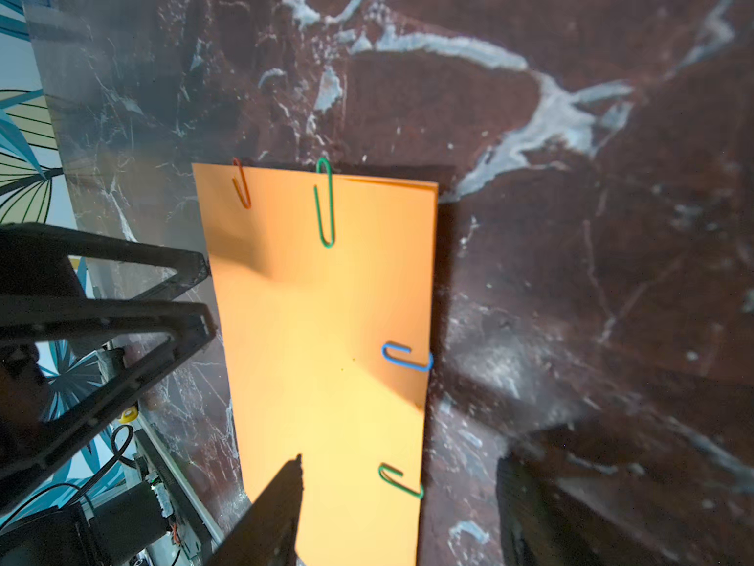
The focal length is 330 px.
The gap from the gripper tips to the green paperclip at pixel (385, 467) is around 4 cm.
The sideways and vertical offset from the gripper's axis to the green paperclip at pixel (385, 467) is 1 cm to the left and 3 cm down.
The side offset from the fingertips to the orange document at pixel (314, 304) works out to 3 cm to the left.
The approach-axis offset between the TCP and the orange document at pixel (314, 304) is 5 cm.
